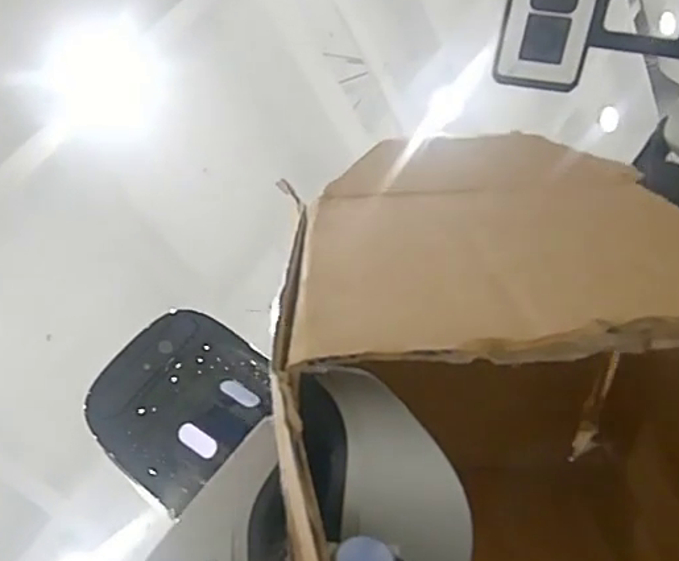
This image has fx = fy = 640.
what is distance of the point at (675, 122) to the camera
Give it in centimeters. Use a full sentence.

In camera coordinates, the point at (675, 122) has a depth of 21.9 cm.

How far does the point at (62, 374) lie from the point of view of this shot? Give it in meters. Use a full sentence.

In camera coordinates, the point at (62, 374) has a depth of 3.670 m.

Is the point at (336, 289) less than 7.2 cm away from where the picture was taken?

no

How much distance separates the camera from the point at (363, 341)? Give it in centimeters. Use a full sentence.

The point at (363, 341) lies at roughly 9.1 cm from the camera.

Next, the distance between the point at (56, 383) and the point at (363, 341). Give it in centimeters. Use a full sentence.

The Euclidean distance from the point at (56, 383) to the point at (363, 341) measures 398.3 cm.

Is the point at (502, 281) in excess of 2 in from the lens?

yes

